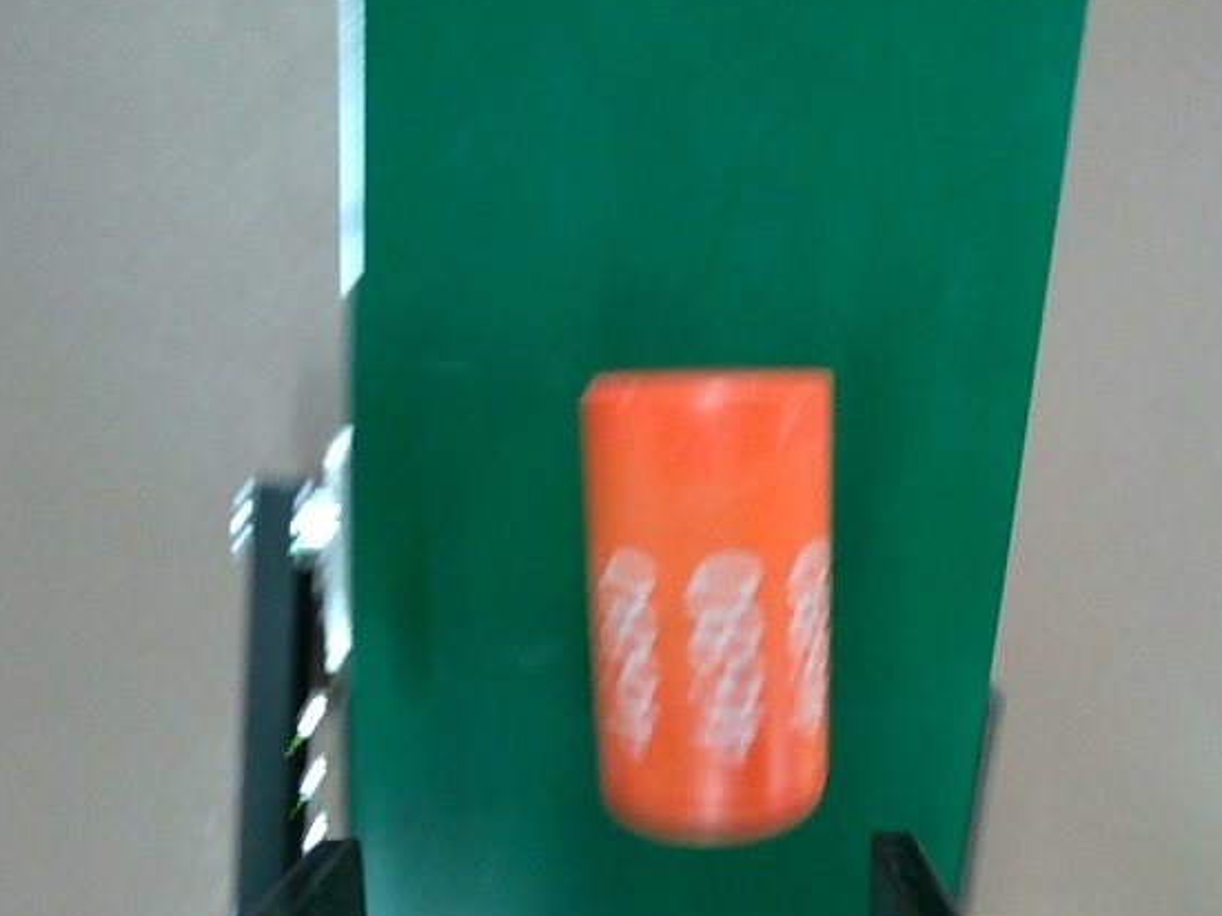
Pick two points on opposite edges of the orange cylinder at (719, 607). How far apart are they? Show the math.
Physical size ≈ 4.7 cm
Opposite edges: (591, 607), (828, 607)
Apparent size = 828 − 591 = 237 px
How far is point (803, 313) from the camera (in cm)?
18.1
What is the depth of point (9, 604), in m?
0.222
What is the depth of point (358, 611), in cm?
17.4
